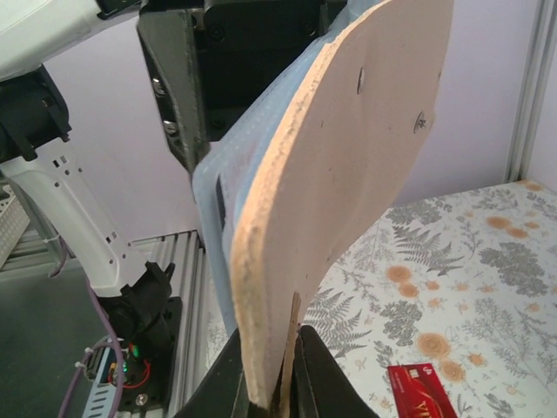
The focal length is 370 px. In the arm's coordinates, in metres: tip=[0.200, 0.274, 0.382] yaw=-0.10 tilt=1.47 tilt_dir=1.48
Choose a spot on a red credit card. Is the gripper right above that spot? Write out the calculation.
Red credit card: at (420, 396)
Where the gripper would land: below the picture
Gap right in the picture ≈ 0.123 m
Gap up in the picture ≈ 0.208 m
Picture right, in the arm's axes = (cos(yaw), sin(yaw)) = (cos(-0.10), sin(-0.10)) = (0.995, -0.100)
Picture up, in the arm's axes = (-sin(yaw), cos(yaw)) = (0.100, 0.995)
Move = gap right * picture right + gap up * picture up = 0.123 * (0.995, -0.100) + 0.208 * (0.100, 0.995) = (0.143, 0.195) m
New position = tip + move = (0.200, 0.274) + (0.143, 0.195) = (0.343, 0.469) m
Distance to move = sqrt(0.143^2 + 0.195^2) = 0.242 m
Lined up (within 0.02 m)? 0.242 >= 0.02, so no
